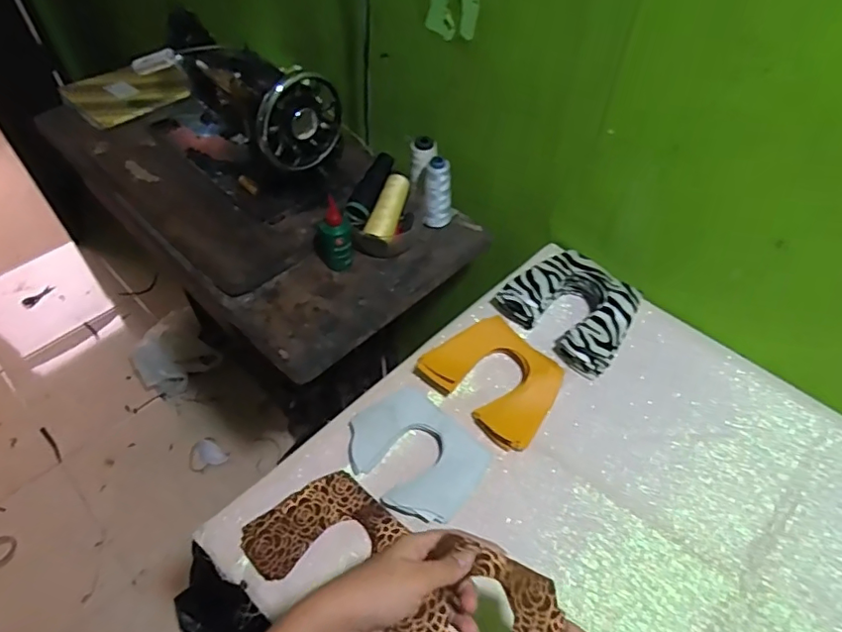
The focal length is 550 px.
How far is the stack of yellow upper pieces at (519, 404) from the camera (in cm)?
67.3
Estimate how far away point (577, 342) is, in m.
0.708
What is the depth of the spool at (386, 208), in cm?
83.0
